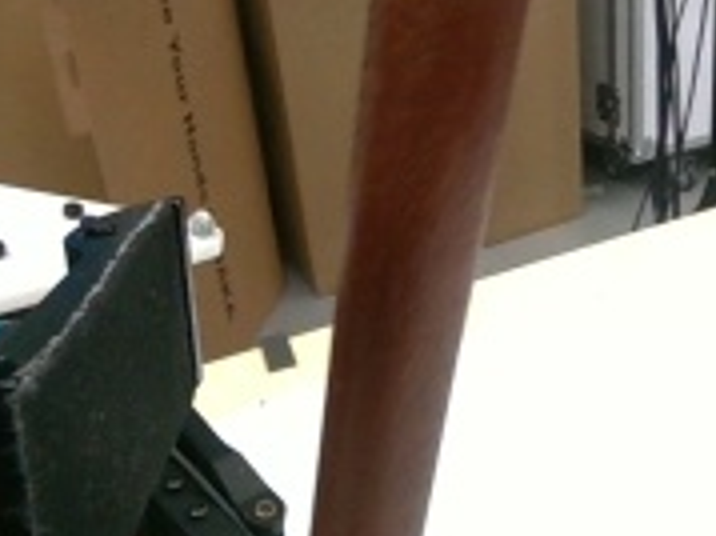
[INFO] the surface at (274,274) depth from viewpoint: 2.04 m.
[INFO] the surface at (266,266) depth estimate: 2.00 m.
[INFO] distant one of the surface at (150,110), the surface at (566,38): The surface at (566,38).
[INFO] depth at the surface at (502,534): 0.44 m.
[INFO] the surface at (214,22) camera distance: 1.69 m.
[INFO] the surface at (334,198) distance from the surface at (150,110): 0.57 m.
